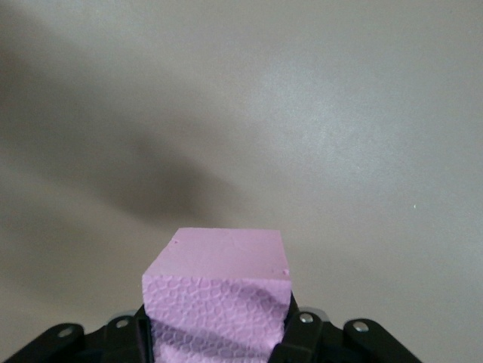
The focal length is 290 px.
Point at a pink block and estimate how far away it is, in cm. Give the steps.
Position in the image: (216, 287)
Edge pixels: (143, 295), (290, 295)
Size in pixels = 290 - 143 = 147 px
True size ≈ 5.8 cm
Distance = focal length * true size / size in pixels = 290 * 5.8 / 147 = 11.4 cm
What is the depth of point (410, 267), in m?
0.327
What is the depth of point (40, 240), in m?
0.324
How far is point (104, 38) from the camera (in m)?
0.277
